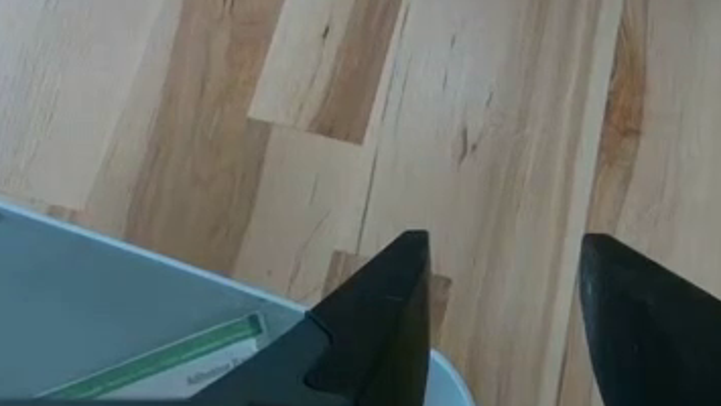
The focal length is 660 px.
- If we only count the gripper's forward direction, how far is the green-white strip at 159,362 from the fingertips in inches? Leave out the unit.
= 3.2
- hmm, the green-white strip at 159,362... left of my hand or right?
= left
